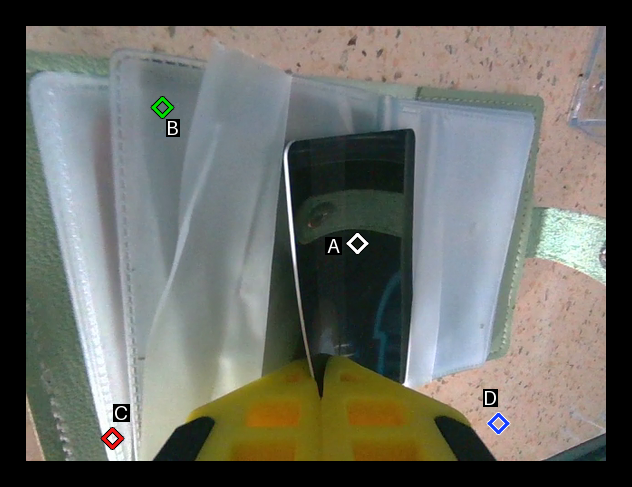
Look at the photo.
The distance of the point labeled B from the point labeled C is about 7.8 cm.
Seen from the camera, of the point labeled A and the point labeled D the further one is the point labeled D.
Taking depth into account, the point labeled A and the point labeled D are 15.1 cm apart.
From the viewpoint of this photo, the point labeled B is 7.1 cm away.
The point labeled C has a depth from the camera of 8.5 cm.
